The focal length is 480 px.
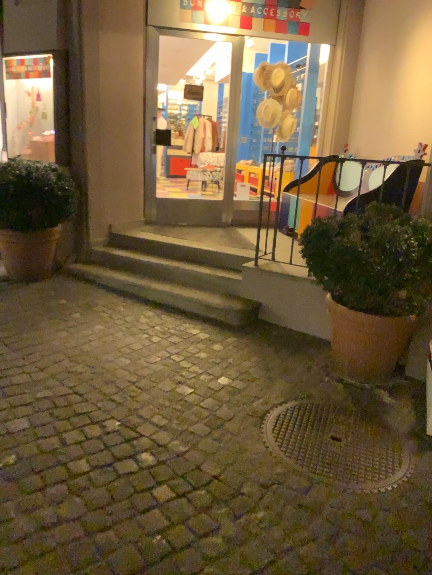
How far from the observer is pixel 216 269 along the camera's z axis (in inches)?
166

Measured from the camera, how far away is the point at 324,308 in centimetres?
291

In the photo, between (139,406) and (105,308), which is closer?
(139,406)

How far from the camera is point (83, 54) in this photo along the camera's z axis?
14.0 ft

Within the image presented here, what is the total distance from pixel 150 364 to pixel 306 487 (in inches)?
49.6

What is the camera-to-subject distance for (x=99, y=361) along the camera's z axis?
9.53ft

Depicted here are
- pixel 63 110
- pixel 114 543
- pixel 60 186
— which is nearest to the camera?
pixel 114 543

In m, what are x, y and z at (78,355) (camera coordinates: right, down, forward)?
(-0.84, 0.46, 2.97)

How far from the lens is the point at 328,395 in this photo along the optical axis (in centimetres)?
275

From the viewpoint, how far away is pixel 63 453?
2.06m

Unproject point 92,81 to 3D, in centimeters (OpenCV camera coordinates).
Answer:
(-113, -185, 442)

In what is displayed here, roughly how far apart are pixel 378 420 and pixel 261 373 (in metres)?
0.73

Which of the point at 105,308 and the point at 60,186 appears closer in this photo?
the point at 105,308

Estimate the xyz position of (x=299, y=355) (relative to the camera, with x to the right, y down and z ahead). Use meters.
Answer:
(0.57, 0.50, 3.25)

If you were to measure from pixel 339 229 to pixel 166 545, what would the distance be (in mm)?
1853

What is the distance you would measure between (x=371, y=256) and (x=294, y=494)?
127 centimetres

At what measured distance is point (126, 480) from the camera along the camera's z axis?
76.5 inches

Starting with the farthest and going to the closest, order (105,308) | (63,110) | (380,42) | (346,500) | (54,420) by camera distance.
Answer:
1. (380,42)
2. (63,110)
3. (105,308)
4. (54,420)
5. (346,500)

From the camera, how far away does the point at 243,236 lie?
4.97m

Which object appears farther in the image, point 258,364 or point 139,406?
point 258,364

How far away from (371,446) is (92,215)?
11.2 ft

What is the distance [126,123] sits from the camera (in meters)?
4.73

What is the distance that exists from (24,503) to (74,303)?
2136 millimetres
